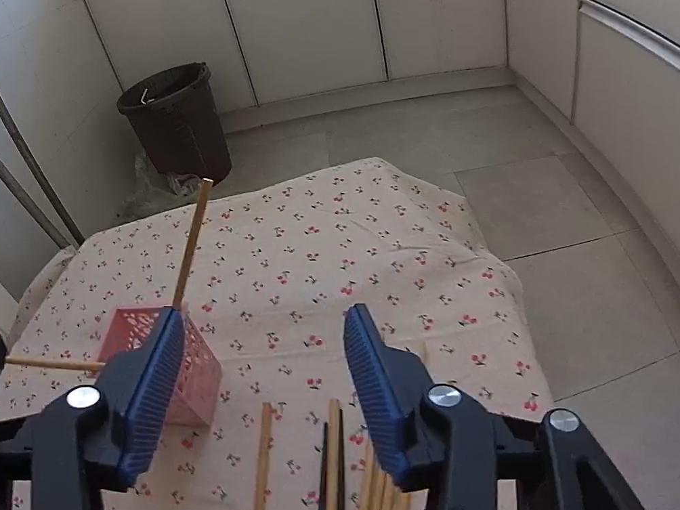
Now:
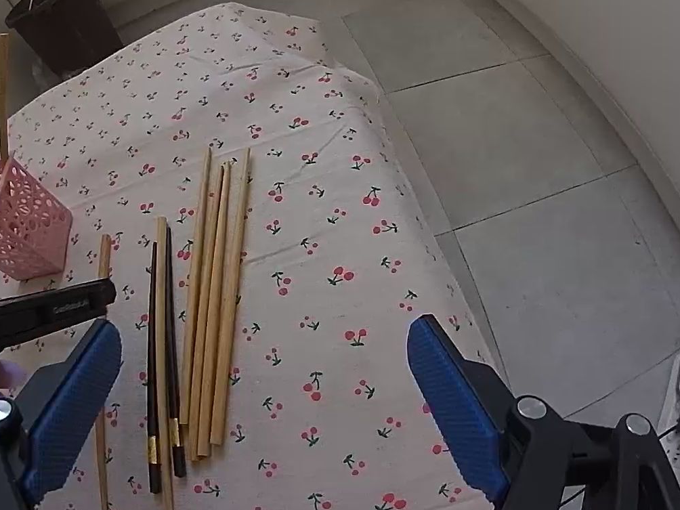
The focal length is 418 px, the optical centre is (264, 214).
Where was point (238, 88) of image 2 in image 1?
[407, 271]
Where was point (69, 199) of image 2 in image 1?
[218, 350]
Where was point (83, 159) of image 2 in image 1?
[235, 309]
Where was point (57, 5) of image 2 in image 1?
[177, 105]
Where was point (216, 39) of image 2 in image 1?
[377, 206]
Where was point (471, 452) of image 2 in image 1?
on the gripper
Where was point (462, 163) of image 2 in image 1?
[560, 340]
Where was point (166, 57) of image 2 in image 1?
[324, 213]
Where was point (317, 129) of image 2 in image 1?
[485, 329]
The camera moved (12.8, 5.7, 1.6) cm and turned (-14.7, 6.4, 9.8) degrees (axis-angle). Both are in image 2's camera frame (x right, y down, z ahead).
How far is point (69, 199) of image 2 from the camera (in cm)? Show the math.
In image 1: (218, 350)
Lens distortion: too large to triangulate
Estimated depth: about 41.3 cm
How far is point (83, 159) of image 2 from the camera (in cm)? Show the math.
In image 1: (235, 309)
Lens distortion: too large to triangulate
Estimated depth: about 42.9 cm
